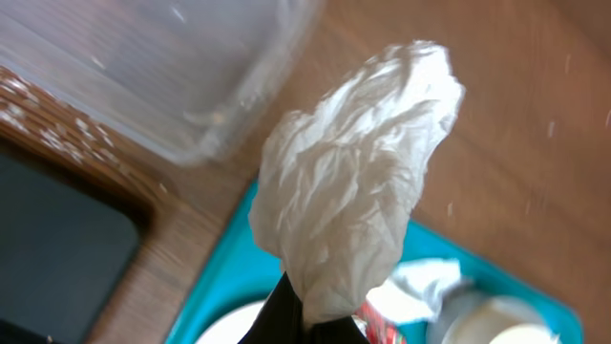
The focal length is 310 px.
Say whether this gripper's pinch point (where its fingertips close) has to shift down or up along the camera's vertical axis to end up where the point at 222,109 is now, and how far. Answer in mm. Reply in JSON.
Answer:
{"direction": "up", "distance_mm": 92}

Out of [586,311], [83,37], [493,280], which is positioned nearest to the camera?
[83,37]

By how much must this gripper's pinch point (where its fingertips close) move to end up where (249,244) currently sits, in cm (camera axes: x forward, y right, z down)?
(20.7, -5.4, 3.5)

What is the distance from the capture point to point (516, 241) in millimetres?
339

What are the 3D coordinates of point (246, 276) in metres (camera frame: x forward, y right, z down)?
(0.306, -0.059, 0.102)

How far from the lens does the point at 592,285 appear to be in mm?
357

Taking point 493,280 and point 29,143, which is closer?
point 29,143

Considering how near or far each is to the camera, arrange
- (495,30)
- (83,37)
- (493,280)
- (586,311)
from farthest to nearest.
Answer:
(586,311) > (493,280) > (495,30) > (83,37)

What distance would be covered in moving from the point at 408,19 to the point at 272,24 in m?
0.131

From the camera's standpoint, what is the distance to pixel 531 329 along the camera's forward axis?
0.811ft

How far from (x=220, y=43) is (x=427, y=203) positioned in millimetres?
255

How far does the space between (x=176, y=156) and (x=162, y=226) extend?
68 mm

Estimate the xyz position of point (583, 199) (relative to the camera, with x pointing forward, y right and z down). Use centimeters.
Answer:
(34.2, 31.0, 2.9)

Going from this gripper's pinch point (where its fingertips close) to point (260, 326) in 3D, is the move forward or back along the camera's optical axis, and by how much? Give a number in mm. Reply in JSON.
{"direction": "back", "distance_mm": 35}

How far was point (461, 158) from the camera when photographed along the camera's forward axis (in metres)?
0.320

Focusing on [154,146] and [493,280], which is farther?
[493,280]

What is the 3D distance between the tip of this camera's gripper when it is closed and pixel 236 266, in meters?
0.226

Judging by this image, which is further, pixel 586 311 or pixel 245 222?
pixel 586 311

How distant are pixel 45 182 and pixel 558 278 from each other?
536 millimetres

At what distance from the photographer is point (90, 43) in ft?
0.872

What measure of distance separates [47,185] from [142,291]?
12.8cm

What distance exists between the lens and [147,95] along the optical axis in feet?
0.906

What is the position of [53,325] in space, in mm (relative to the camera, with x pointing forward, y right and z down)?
(287, -236, 142)

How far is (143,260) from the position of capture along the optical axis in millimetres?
294

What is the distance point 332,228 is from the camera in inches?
3.04

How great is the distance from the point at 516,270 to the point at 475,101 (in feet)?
0.636

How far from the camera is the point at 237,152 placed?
0.961 ft
